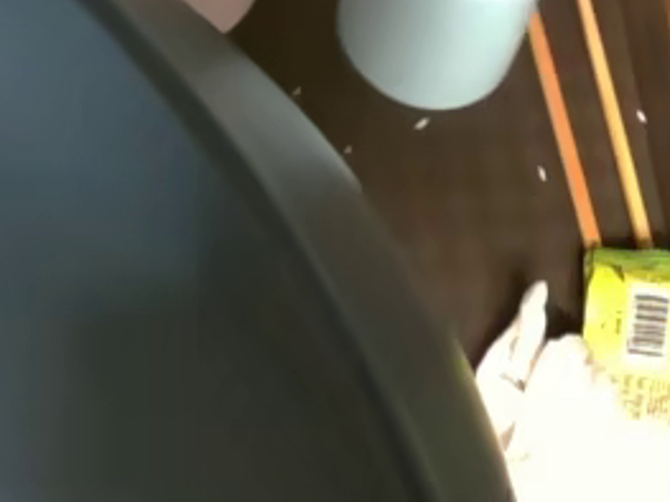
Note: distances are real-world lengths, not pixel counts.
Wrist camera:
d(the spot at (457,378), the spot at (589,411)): 9.4 inches
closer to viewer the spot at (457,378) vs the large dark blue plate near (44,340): the spot at (457,378)
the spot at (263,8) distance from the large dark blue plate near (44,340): 9.6 inches
